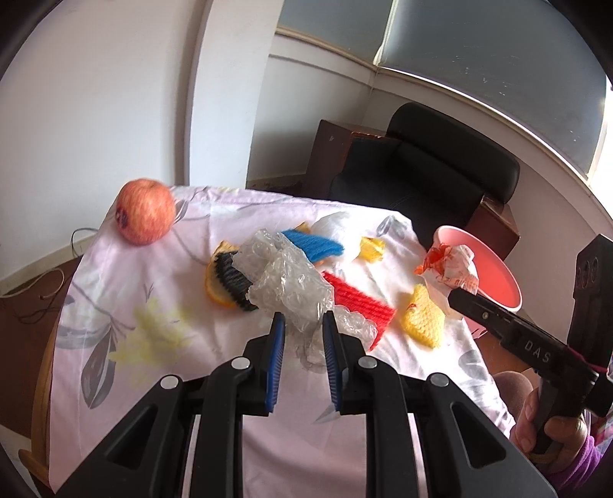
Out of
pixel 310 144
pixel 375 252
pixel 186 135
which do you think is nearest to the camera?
pixel 375 252

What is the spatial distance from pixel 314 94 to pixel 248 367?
1.477 m

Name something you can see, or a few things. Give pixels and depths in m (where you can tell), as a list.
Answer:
- pink floral tablecloth (126, 307): 0.182 m
- apple (144, 215): 0.216 m
- crumpled clear plastic bag (285, 285)

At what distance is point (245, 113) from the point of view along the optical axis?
786mm

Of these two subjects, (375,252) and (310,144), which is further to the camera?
(310,144)

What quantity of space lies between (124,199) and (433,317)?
390 mm

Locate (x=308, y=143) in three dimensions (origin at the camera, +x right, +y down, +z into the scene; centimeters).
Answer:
(2.3, -75.2, 139.5)

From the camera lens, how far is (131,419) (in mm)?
44

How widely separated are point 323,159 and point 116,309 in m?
0.965

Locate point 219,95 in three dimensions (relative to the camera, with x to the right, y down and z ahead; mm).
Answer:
(-308, -596, 665)

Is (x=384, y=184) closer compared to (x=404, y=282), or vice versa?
(x=404, y=282)

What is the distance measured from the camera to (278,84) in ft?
3.200

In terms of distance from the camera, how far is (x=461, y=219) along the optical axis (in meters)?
0.960

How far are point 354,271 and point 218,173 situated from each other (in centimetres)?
82.5

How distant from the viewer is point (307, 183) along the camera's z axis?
1088 mm

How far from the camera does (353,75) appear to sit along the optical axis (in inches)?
45.24

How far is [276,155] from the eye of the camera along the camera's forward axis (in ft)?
4.316

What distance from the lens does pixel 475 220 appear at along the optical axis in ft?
1.969
